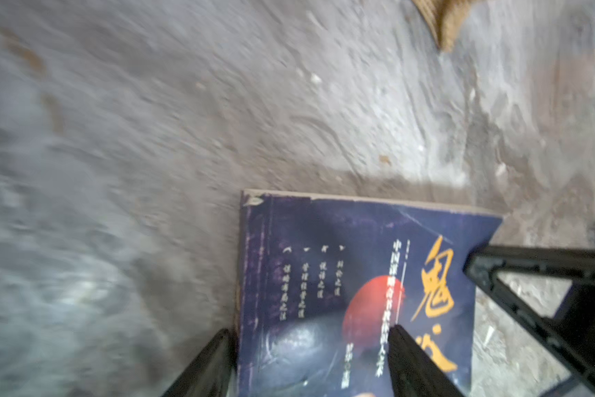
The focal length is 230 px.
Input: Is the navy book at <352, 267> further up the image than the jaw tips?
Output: Yes.
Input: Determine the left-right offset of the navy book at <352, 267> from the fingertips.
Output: Right 1.7 cm.
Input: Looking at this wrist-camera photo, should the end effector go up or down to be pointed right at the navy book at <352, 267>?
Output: Up.
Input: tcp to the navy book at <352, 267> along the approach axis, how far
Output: About 1.4 cm.
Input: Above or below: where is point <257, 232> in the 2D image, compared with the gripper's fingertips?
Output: Above.
